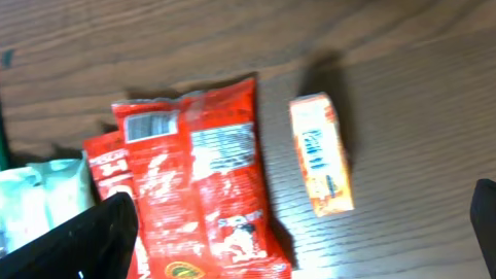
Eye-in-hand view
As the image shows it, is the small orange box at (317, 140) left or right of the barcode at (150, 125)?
right
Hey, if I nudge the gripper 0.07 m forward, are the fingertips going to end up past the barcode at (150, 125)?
no
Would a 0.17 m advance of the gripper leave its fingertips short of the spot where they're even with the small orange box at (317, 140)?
no
